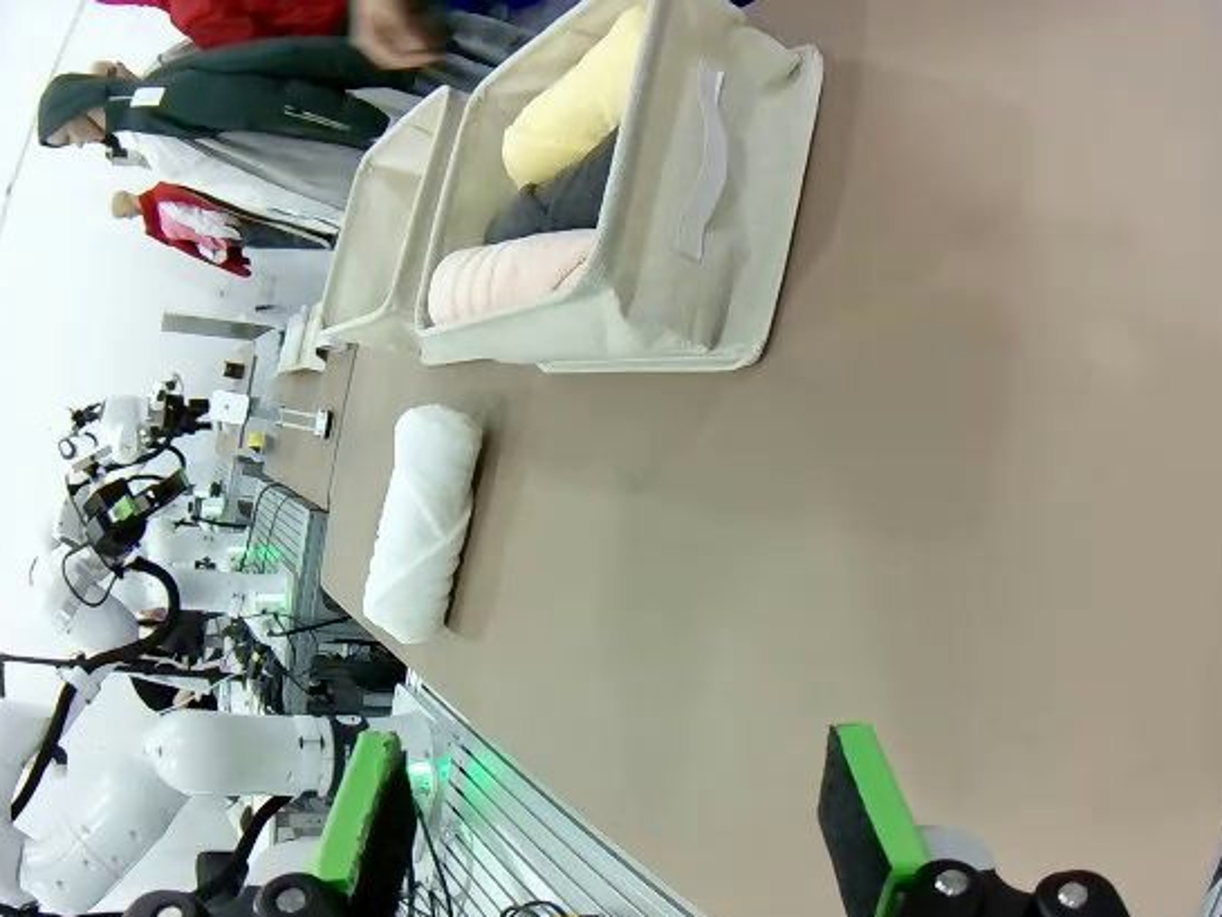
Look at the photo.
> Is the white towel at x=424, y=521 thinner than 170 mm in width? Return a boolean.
True
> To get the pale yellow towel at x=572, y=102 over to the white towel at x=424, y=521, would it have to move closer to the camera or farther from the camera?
farther
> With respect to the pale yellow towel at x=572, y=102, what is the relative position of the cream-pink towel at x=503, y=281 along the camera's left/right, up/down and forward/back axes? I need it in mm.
44 to the left, 123 down, 21 forward
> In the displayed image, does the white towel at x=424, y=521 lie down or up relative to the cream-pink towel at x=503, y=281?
down
